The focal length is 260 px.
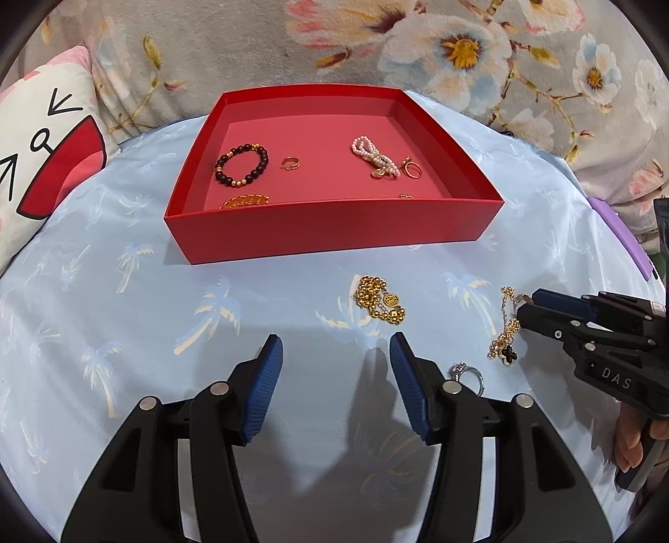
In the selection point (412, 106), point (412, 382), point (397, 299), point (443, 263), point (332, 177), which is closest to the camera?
point (412, 382)

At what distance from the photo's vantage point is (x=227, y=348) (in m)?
0.13

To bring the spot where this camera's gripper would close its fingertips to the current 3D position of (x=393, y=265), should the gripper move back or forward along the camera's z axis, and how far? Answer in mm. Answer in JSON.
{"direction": "forward", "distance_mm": 45}

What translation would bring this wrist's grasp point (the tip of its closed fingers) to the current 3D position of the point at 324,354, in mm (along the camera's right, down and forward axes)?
(-5, 9, 1)

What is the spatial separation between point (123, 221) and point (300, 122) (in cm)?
24.2

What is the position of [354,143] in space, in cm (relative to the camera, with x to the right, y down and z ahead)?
(2.2, -13.9, 25.7)

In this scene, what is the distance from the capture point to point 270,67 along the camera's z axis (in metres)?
0.29

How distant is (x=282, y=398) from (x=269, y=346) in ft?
0.10

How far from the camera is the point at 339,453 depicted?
0.317 ft

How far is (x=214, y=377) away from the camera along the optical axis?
116 mm

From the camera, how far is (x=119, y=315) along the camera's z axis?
130 millimetres

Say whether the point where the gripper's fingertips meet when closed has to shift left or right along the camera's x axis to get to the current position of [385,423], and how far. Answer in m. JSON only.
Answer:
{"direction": "right", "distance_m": 0.025}

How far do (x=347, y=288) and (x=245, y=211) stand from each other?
0.254 ft

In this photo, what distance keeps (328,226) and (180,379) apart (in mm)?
126

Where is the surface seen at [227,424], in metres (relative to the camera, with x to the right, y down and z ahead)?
(-0.032, 0.046, 0.063)

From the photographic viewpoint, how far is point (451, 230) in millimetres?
184

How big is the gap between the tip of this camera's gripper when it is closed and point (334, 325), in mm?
14

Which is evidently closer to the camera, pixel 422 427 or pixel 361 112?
pixel 422 427

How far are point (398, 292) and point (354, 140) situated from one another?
0.610ft

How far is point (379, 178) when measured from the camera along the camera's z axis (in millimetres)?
236

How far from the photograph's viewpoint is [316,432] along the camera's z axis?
0.10m

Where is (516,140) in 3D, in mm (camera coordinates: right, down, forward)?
(339, -244, 344)

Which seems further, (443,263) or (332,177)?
(332,177)

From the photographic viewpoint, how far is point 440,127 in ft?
0.74

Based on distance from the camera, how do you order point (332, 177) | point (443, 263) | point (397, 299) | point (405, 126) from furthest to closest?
1. point (405, 126)
2. point (332, 177)
3. point (443, 263)
4. point (397, 299)

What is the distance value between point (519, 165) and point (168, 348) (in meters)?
0.45

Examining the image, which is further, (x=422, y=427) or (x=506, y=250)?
(x=506, y=250)
